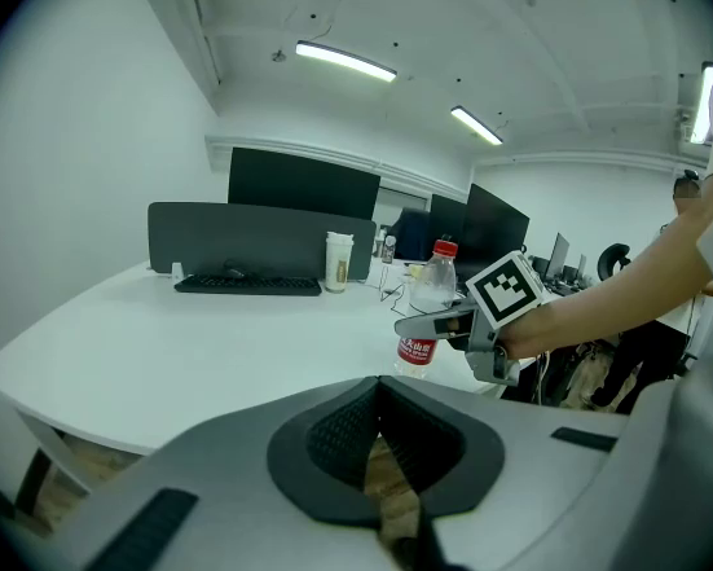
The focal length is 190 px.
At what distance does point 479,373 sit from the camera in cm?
21.7

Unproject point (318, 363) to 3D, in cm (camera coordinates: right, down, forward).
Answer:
(-6.6, 13.4, 32.5)

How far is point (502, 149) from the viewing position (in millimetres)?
3040

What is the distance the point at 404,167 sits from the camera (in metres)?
3.208

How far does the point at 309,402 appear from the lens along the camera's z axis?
3.08 inches

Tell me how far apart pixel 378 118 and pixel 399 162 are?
866 millimetres

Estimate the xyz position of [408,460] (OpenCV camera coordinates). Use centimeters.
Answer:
(2.4, 8.9, 7.8)

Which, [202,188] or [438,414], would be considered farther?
[202,188]

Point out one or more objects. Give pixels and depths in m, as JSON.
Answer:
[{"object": "bottle", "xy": [431, 307], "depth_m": 0.263}]

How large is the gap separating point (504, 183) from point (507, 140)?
92.0 centimetres

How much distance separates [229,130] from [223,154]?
1.242 feet

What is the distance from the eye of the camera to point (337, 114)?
2577mm

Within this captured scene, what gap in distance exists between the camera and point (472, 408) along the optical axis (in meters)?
0.065

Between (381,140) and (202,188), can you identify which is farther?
(381,140)

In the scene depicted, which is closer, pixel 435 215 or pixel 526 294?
pixel 526 294

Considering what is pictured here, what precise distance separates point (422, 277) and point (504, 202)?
2.732ft

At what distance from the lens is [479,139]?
304.9 cm

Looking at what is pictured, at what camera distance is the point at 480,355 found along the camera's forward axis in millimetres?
211
